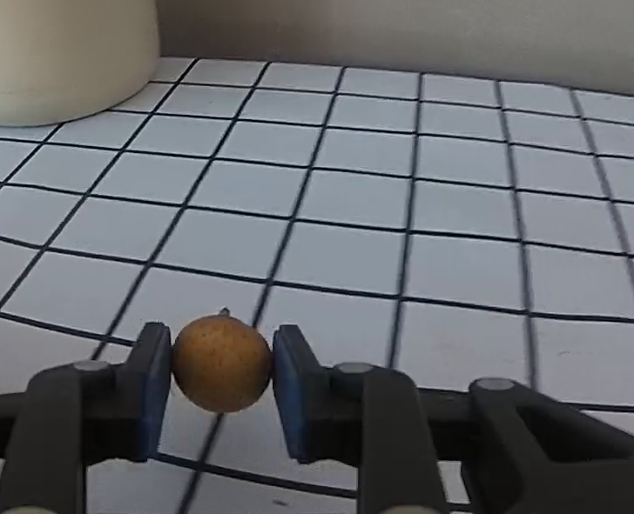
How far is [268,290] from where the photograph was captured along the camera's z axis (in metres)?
0.237

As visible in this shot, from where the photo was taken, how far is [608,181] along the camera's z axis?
29.5 cm

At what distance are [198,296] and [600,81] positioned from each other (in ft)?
1.030

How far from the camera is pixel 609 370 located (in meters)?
0.205

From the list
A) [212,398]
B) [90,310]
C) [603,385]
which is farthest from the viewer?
[90,310]

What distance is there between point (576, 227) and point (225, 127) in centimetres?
18.2

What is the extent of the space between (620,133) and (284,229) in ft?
0.668

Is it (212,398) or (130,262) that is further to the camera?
(130,262)

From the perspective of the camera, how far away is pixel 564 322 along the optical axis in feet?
0.734

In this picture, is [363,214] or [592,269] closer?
[592,269]

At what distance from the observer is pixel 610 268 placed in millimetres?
246

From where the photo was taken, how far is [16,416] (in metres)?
0.081

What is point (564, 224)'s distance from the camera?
26.8cm

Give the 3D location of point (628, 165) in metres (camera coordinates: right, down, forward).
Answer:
(0.161, -0.042, 0.305)

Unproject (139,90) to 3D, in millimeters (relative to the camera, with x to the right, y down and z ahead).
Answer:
(-102, -96, 358)

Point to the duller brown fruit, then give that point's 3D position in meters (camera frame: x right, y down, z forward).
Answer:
(221, 363), at (-0.019, 0.022, 0.128)

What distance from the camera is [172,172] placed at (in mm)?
297

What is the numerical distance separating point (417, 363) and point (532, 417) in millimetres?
125
